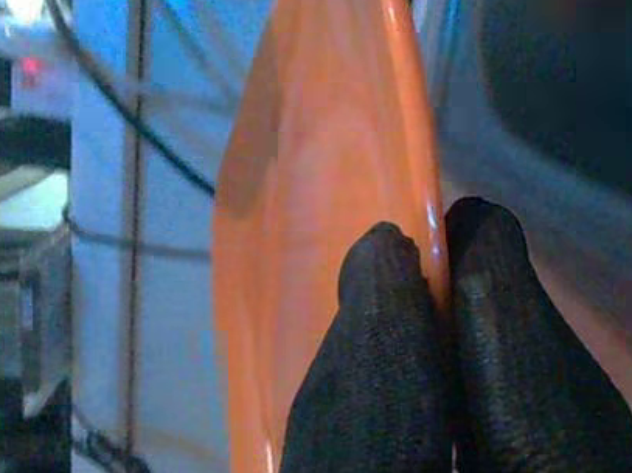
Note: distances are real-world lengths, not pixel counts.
Straight-line distance, pixel 420,295 to pixel 235,327: 23.4cm.
The z-distance from the camera to pixel 420,295 is 7.5cm.
In camera coordinates, pixel 42,157 has a depth of 50.6cm.
Measured from the camera, the farther of pixel 184,24 and pixel 235,327 is pixel 184,24.
The image puts pixel 38,82 at a depth of 47.5cm.
